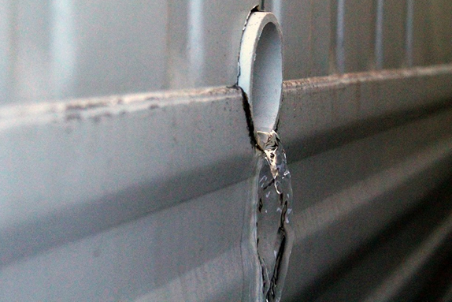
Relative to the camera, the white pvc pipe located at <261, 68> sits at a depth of 485 mm.
